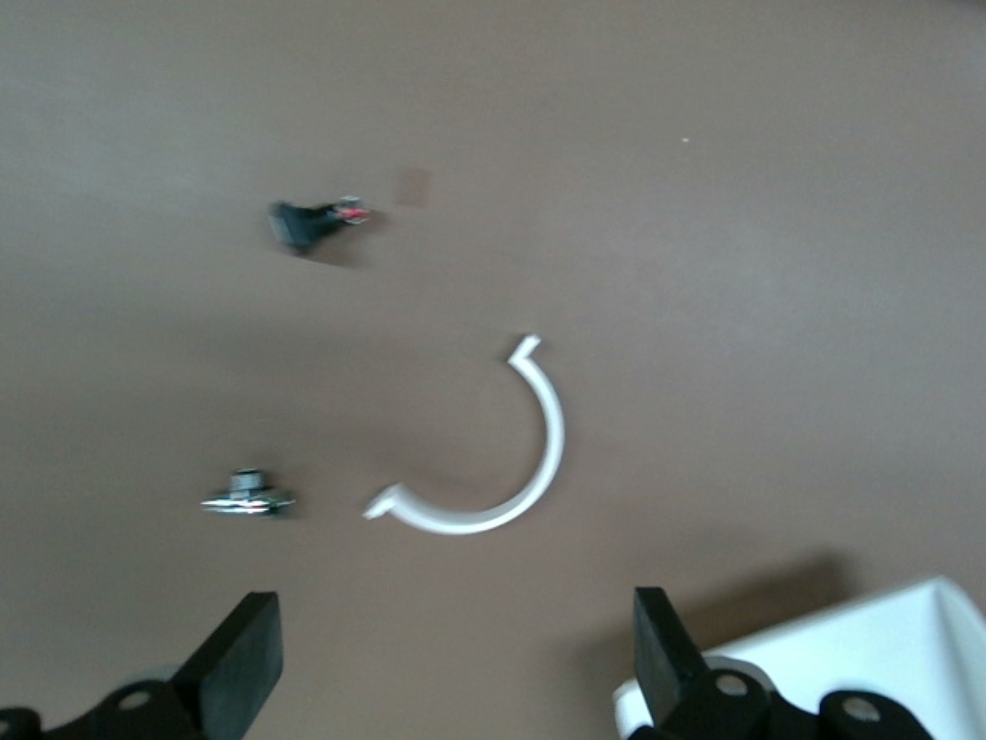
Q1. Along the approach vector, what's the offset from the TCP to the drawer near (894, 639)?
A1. 25.5 centimetres

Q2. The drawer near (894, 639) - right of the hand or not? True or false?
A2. true

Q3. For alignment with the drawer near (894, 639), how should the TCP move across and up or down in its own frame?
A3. right: 29.9 centimetres, down: 15.2 centimetres

